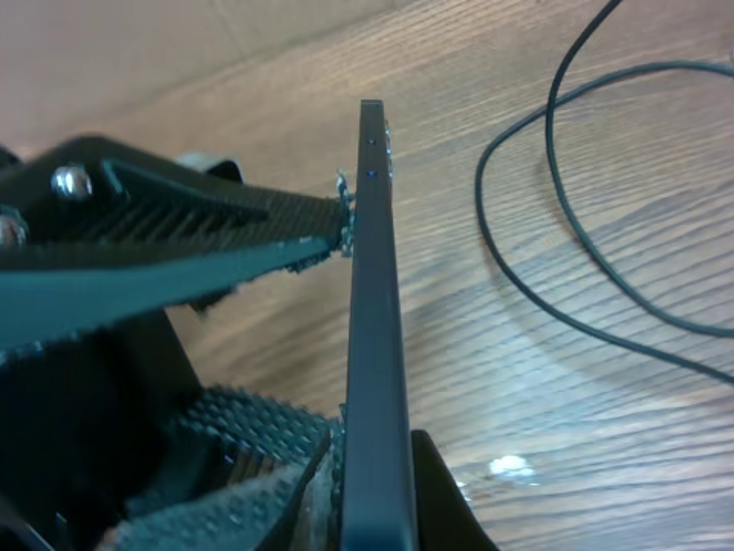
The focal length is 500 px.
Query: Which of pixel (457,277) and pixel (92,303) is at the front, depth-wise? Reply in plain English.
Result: Pixel (92,303) is nearer the lens.
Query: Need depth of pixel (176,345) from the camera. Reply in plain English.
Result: I'd estimate 169 mm.
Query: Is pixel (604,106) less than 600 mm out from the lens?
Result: yes
